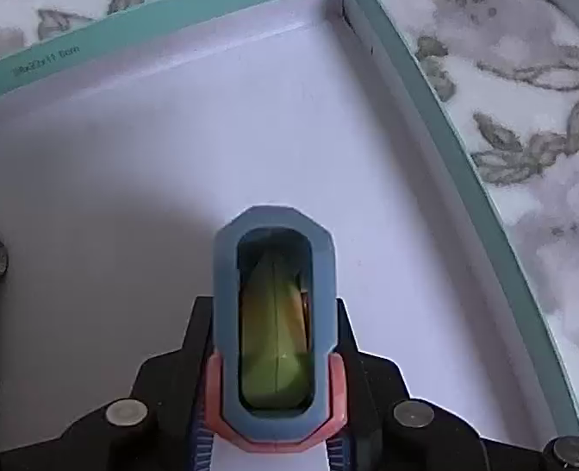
The photo places point (481, 347) at a depth of 14.8 cm.
In camera coordinates, point (237, 153) has a depth of 17.5 cm.
The actual distance between point (481, 347) and point (237, 153) is close to 9.9 cm.
